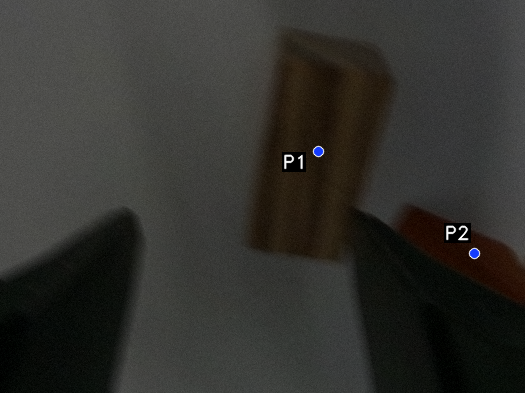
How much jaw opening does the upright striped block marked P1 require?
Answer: About 1.2 in
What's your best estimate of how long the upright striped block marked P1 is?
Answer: About 2.5 in
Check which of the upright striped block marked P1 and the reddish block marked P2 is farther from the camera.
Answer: The reddish block
